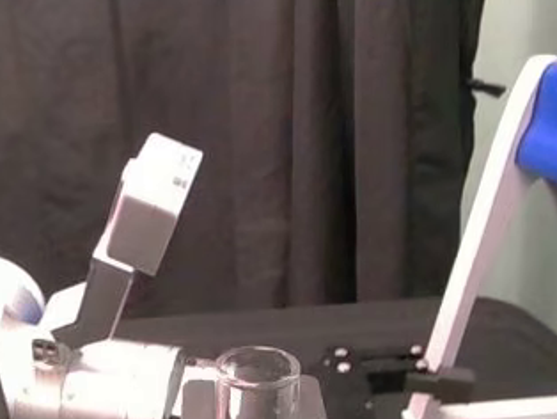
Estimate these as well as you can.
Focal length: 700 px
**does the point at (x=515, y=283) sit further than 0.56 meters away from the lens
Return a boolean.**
True

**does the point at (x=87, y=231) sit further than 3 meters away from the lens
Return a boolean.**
False

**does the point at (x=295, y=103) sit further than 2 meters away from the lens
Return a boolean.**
False

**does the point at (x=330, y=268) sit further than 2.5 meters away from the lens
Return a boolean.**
False

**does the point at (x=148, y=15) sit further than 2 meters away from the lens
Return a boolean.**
False

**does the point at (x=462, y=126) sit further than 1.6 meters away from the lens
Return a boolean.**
False

